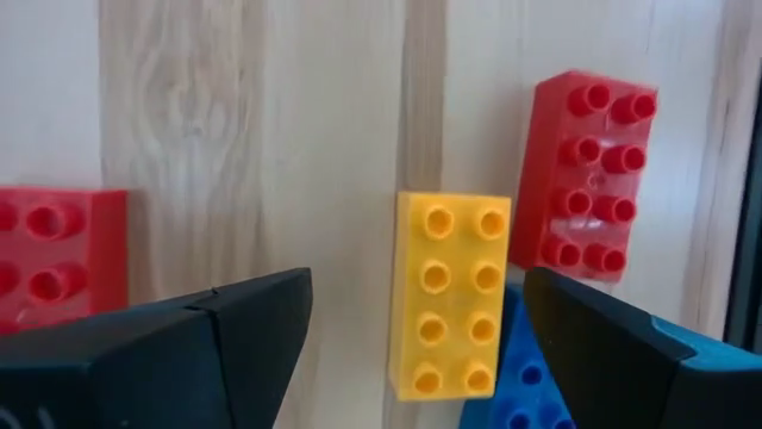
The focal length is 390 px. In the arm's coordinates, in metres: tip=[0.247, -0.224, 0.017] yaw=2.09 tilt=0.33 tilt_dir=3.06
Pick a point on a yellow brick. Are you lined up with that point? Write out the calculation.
Yellow brick: pixel (450, 293)
Spot straight below the gripper: (420, 285)
Error right in the image ~ 0.009 m
Error up in the image ~ -0.003 m
Image right, in the arm's axes = (cos(yaw), sin(yaw)) = (cos(2.09), sin(2.09)) = (-0.496, 0.868)
Image up, in the arm's axes = (-sin(yaw), cos(yaw)) = (-0.868, -0.496)
Move = error right * image right + error up * image up = 0.009 * (-0.496, 0.868) + (-0.003) * (-0.868, -0.496) = (-0.002, 0.009) m
Goal = tip + move = (0.247, -0.224) + (-0.002, 0.009) = (0.245, -0.215) m
Length of the move = sqrt((-0.002)**2 + 0.009**2) = 0.009 m
Lined up (within 0.02 m)? 0.009 < 0.02, so yes
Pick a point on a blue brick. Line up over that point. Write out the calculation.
Blue brick: pixel (523, 380)
Spot straight below the gripper: (420, 285)
Error right in the image ~ 0.034 m
Error up in the image ~ -0.033 m
Image right, in the arm's axes = (cos(yaw), sin(yaw)) = (cos(2.09), sin(2.09)) = (-0.496, 0.868)
Image up, in the arm's axes = (-sin(yaw), cos(yaw)) = (-0.868, -0.496)
Move = error right * image right + error up * image up = 0.034 * (-0.496, 0.868) + (-0.033) * (-0.868, -0.496) = (0.012, 0.046) m
Goal = tip + move = (0.247, -0.224) + (0.012, 0.046) = (0.259, -0.178) m
Length of the move = sqrt(0.012**2 + 0.046**2) = 0.048 m
Lined up to begin with (within 0.02 m)? 0.048 >= 0.02, so no
